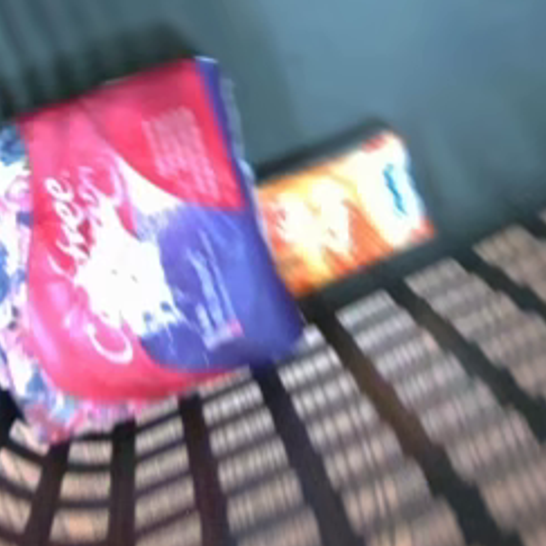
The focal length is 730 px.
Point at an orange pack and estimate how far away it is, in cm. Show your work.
Location: (344, 212)
Endpoints: (319, 158), (368, 265)
Apparent size = √((368 - 319)² + (265 - 158)²) = 118 px
Actual size ≈ 5.3 cm
Distance from the camera = focal length · actual size / apparent size = 730 · 5.3 / 118 = 32.8 cm
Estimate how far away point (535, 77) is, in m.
0.36
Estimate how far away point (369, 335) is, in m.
0.30
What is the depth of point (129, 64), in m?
0.34
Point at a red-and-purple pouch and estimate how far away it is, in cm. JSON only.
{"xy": [113, 257], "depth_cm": 28.6}
